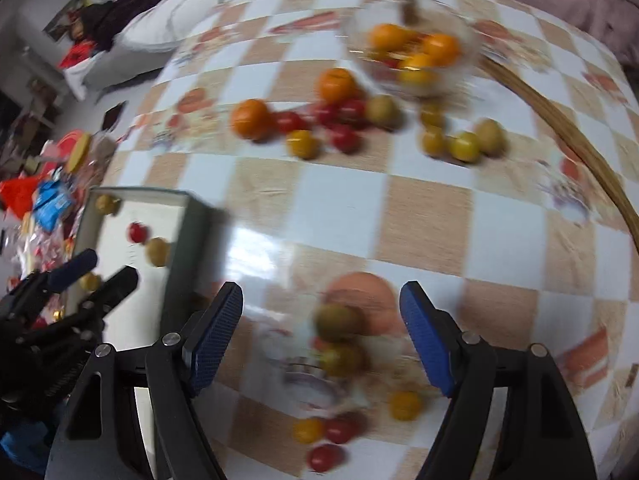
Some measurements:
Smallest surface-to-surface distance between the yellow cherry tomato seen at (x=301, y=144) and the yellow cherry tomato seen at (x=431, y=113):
8.1 cm
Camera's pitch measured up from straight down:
19°
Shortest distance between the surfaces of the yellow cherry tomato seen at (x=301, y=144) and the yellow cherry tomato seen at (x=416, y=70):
7.7 cm
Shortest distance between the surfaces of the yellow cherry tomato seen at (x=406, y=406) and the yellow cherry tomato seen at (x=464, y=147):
16.0 cm
